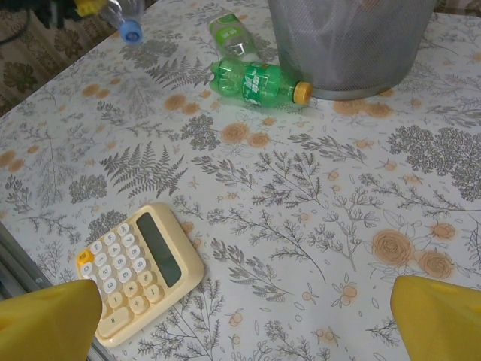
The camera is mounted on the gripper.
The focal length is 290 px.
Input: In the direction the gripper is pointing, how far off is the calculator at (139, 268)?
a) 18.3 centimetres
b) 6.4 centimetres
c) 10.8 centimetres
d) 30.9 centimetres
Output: a
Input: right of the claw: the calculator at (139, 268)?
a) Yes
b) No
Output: b
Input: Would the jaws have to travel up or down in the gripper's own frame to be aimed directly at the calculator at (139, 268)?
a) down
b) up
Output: a
